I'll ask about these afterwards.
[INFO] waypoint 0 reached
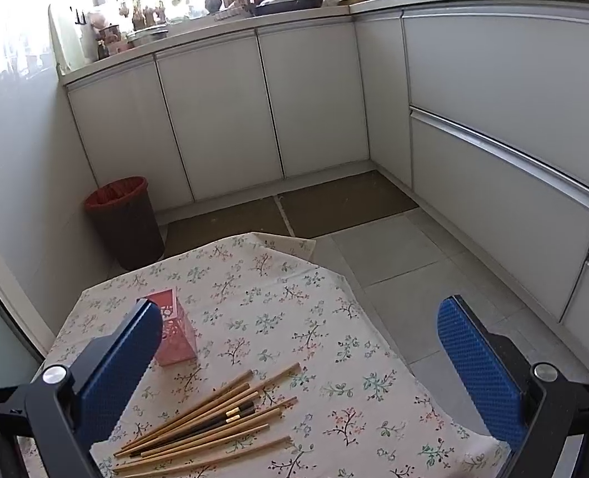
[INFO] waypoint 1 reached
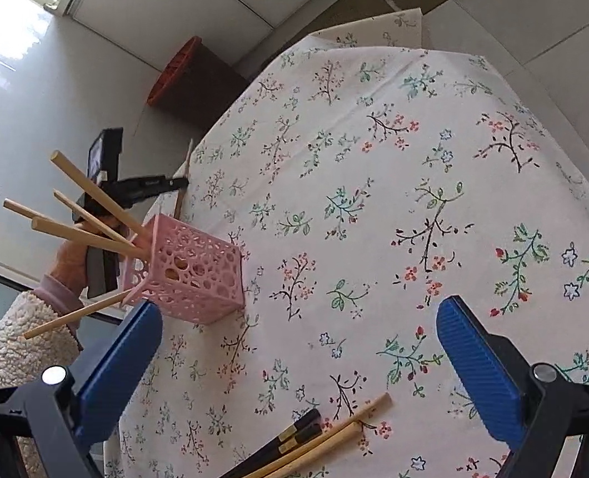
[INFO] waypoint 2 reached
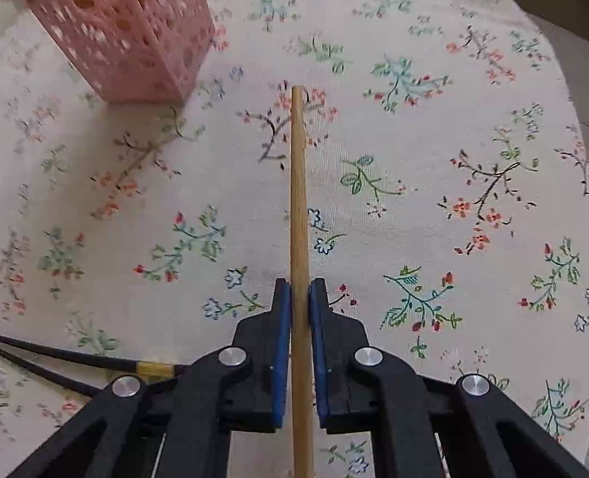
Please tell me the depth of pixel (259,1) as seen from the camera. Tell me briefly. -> Along the camera's viewing axis, pixel (259,1) is 8.8in out.
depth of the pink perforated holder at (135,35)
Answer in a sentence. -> Measured from the camera, the pink perforated holder at (135,35) is 5.9in away.
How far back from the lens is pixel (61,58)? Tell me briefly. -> Pixel (61,58) has a depth from the camera of 9.0in.
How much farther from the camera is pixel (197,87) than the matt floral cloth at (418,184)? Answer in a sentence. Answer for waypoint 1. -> The depth offset of pixel (197,87) relative to the matt floral cloth at (418,184) is 25.8in.
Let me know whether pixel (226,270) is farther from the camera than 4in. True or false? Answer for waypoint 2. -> True.
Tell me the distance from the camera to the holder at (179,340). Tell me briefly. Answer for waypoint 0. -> The holder at (179,340) sits 19.7in from the camera.
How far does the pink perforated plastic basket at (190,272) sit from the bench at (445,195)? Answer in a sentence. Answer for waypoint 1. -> From the bench at (445,195) to the pink perforated plastic basket at (190,272) it is 8.7in.
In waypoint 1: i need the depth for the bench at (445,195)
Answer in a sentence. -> The estimated depth of the bench at (445,195) from the camera is 8.3in.
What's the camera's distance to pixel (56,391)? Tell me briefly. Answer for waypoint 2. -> Pixel (56,391) lies at roughly 6.3in from the camera.
